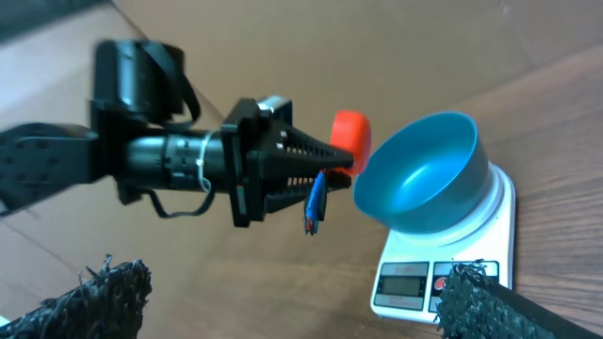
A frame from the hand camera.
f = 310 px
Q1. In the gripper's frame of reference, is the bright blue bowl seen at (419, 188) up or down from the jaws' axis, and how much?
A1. The gripper should go 0.128m down.

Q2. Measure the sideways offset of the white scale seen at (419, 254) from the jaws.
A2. Something like 0.140m right.

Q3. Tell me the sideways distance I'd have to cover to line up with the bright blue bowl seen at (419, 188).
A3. Around 0.163m right.

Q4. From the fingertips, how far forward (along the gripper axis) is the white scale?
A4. About 0.212m, forward only.

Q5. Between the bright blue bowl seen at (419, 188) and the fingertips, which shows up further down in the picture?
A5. The fingertips are further down in the picture.

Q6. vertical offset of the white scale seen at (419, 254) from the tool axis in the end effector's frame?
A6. It's 0.170m down.

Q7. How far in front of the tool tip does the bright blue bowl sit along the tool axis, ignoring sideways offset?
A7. Around 0.297m forward.

